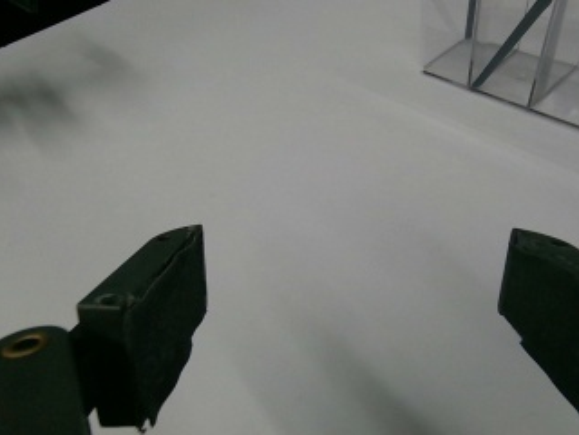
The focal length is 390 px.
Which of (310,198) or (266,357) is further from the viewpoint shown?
(310,198)

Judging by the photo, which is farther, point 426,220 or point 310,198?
point 310,198

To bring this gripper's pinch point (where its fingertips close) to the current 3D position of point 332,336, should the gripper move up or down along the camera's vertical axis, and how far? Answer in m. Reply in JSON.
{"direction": "down", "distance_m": 0.045}

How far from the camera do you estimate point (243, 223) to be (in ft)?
0.735

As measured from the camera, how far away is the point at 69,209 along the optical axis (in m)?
0.270

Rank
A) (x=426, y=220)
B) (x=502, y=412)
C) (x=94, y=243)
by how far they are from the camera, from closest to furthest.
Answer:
(x=502, y=412)
(x=426, y=220)
(x=94, y=243)

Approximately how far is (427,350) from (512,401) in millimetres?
34

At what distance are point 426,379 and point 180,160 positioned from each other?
20.8 cm

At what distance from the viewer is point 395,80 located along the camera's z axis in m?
0.280

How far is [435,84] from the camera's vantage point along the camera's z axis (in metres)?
0.266

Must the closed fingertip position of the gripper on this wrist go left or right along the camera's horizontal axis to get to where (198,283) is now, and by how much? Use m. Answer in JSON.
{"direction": "left", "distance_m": 0.036}

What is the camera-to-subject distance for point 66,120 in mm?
352

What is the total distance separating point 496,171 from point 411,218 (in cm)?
5.5

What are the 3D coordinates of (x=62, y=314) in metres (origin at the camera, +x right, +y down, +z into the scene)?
(-0.119, 0.051, 0.214)

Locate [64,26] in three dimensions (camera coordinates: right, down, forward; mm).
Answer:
(-289, -246, 523)

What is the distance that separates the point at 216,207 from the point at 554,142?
19.6 centimetres

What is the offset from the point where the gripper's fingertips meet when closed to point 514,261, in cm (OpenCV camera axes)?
(3.4, 0.3, -2.7)

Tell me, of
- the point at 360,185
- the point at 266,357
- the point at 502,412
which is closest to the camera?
the point at 502,412

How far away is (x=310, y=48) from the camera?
0.340m

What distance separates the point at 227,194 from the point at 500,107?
177 mm

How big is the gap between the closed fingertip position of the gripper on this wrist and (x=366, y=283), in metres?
0.076

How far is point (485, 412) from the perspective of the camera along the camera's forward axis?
136 millimetres

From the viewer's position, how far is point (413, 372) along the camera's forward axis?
0.495ft

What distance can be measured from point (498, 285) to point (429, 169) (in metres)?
0.078

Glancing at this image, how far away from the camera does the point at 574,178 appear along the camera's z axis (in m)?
0.190

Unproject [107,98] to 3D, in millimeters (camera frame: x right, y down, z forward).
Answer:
(-162, -106, 362)
